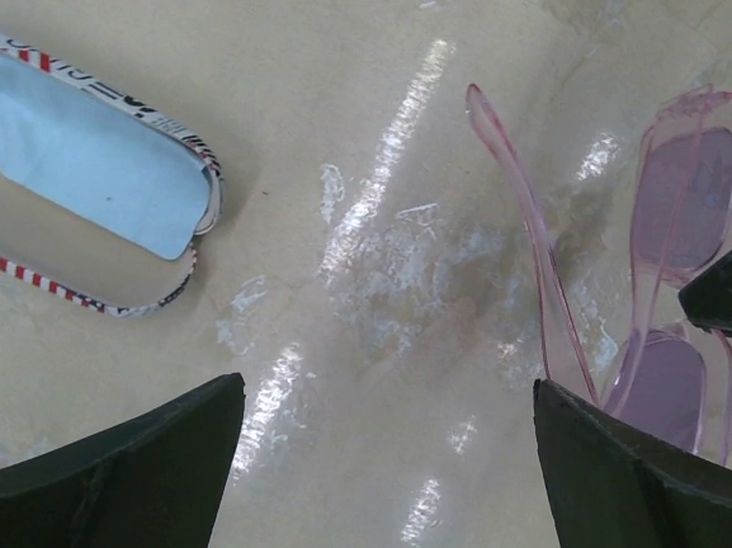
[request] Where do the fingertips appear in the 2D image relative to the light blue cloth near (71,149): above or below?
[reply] below
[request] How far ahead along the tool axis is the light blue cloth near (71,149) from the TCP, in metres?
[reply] 0.152 m
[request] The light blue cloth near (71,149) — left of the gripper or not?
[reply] yes
